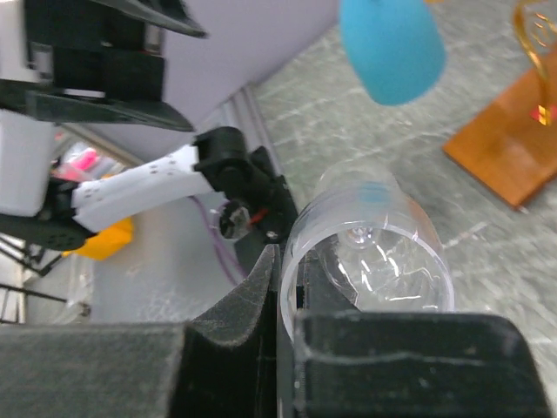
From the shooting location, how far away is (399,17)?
0.913 feet

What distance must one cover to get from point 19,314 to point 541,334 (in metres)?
2.83

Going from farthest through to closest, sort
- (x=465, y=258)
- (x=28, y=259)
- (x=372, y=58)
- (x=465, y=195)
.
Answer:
(x=28, y=259), (x=465, y=195), (x=465, y=258), (x=372, y=58)

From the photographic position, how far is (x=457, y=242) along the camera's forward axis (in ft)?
1.41

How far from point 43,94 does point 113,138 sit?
0.56 meters

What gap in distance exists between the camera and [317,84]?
0.69 meters

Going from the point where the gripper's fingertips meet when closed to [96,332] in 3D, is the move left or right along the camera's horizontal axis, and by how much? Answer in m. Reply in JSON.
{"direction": "left", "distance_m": 0.024}

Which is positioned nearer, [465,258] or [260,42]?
[465,258]

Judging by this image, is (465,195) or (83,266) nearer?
(465,195)

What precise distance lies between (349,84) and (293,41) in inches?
7.65

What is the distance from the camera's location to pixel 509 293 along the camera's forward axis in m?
0.38

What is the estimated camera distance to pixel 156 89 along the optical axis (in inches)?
13.19

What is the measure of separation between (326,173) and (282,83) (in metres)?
0.26

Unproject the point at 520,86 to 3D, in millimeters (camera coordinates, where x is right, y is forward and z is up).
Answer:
(298, 436, 150)

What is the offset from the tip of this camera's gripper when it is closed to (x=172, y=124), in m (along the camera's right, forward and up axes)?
(-0.088, 0.148, 0.083)

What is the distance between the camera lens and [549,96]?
409 mm

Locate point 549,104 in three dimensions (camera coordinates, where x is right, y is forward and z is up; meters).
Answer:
(0.305, 0.396, 0.117)

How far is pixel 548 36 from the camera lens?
0.46 m

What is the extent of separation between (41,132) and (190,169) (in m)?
0.17

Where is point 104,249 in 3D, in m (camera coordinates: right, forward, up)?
(-0.365, 0.828, -0.085)

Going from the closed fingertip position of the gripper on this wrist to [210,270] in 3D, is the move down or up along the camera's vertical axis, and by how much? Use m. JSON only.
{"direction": "down", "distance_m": 0.085}

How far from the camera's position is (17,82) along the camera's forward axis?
0.30 metres

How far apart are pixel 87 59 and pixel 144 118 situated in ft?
0.20

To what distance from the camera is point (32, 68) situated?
0.961 feet

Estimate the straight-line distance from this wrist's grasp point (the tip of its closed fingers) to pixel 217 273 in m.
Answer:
0.51

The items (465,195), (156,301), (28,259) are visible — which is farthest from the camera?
(28,259)

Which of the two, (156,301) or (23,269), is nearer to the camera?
(156,301)
